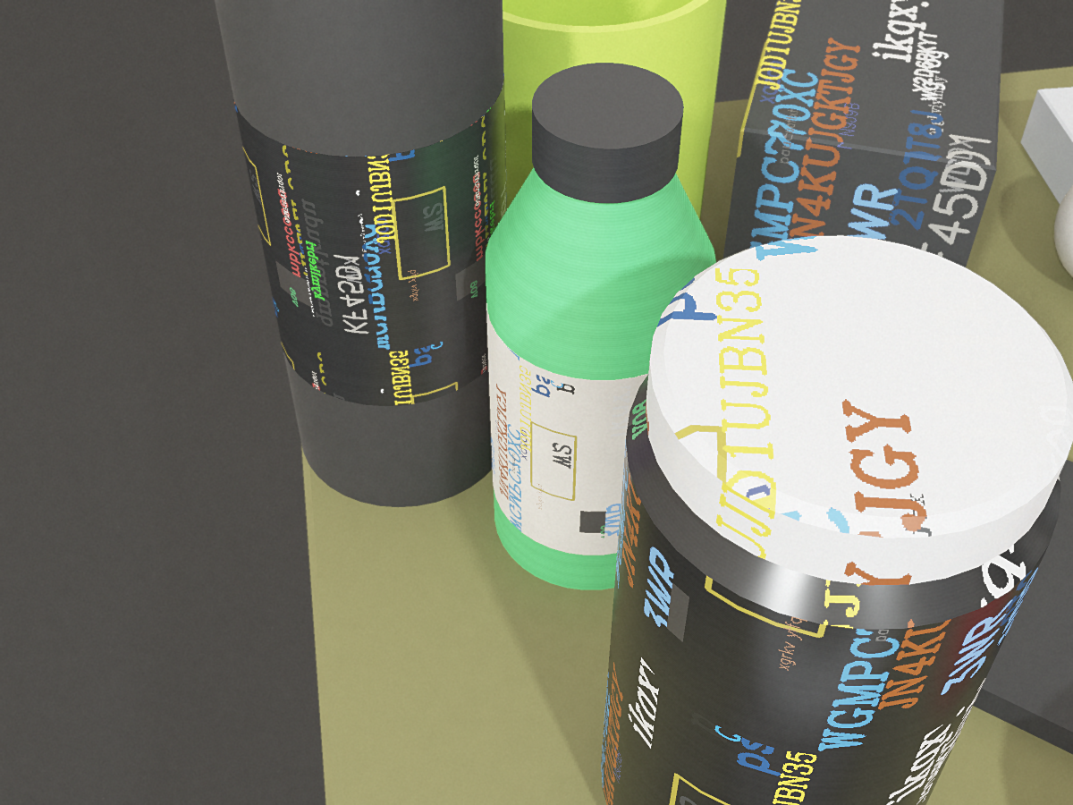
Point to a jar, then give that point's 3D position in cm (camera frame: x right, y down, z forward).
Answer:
(824, 525), at (3.9, 1.7, 17.8)

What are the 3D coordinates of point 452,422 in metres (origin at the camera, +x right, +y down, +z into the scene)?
(-0.022, 0.005, 0.334)

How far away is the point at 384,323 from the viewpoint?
30.2 cm

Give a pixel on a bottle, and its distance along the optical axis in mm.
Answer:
(582, 310), 266 mm

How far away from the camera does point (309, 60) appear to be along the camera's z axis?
9.95 inches

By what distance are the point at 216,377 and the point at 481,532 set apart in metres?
1.367

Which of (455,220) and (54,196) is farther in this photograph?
(54,196)

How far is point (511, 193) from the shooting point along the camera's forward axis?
0.356m

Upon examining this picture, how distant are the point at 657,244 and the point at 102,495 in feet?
4.501

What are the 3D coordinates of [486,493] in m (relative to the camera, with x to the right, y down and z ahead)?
(-0.014, 0.025, 0.355)

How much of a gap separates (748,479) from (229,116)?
1.992 metres

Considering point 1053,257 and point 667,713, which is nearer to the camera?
point 667,713

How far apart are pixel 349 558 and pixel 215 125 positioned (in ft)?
5.957

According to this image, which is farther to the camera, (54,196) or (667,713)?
(54,196)

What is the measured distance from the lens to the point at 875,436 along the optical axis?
187mm

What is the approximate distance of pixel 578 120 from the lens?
25.3cm

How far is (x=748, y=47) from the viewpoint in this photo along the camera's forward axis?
7.185 ft

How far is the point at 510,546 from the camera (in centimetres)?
33.8

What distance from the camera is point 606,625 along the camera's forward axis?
1.069 ft
